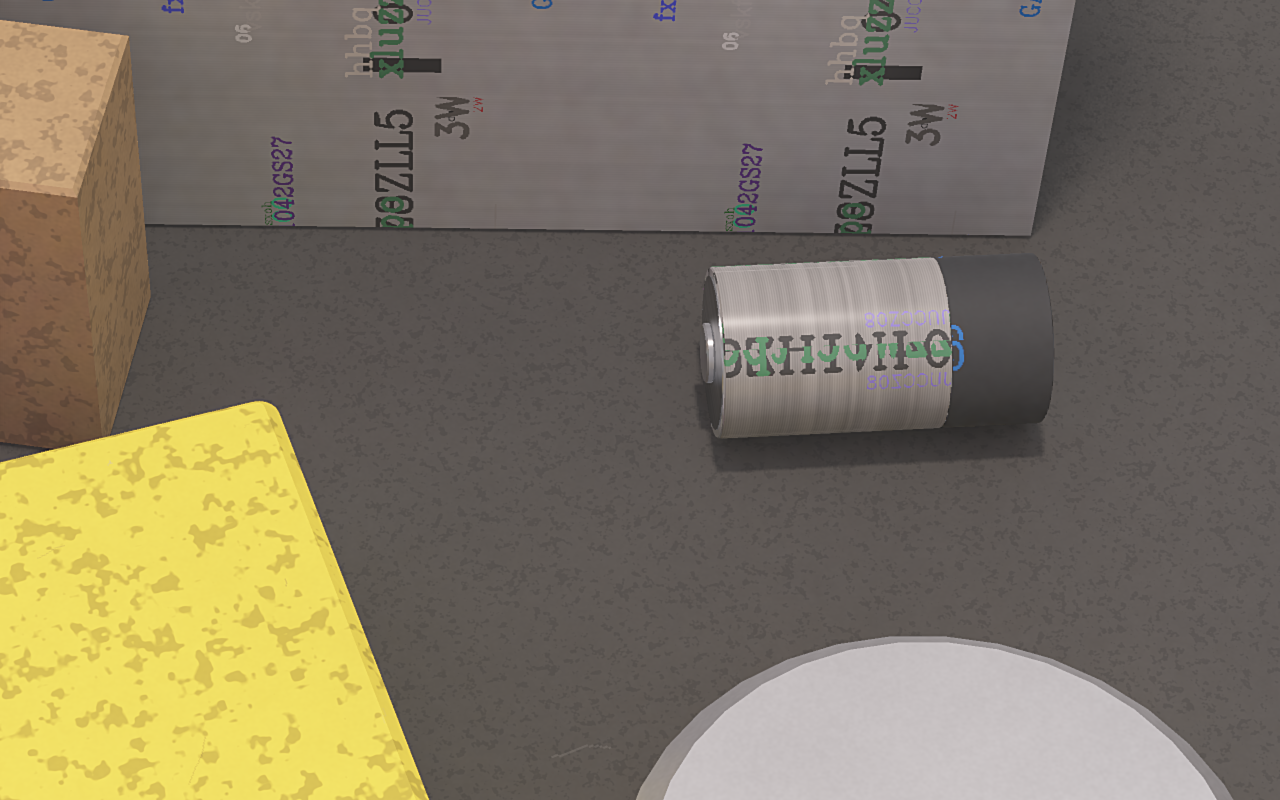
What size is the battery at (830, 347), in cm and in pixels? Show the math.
Physical size ≈ 5.3 cm
Endpoints: (700, 353), (1053, 337)
Size in pixels = sqrt((1053 - 700)^2 + (353 - 337)^2) = 353 px
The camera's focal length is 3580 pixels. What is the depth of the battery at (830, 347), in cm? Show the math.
Depth = focal length * physical size / size in pixels = 3580 * 5.3 / 353 = 53.8 cm
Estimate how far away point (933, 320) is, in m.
0.53
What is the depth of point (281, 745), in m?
0.46
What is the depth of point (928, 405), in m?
0.54
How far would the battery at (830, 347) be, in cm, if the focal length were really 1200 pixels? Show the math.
Depth = focal length * physical size / size in pixels = 1200 * 5.3 / 353 = 18.0 cm
